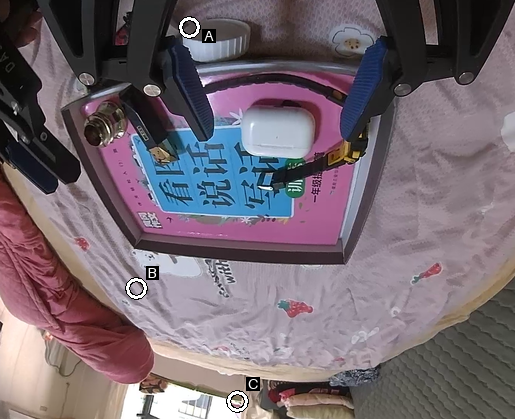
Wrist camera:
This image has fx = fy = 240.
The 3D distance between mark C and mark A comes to 303 cm.
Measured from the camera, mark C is 206 cm away.
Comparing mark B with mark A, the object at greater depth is mark B.
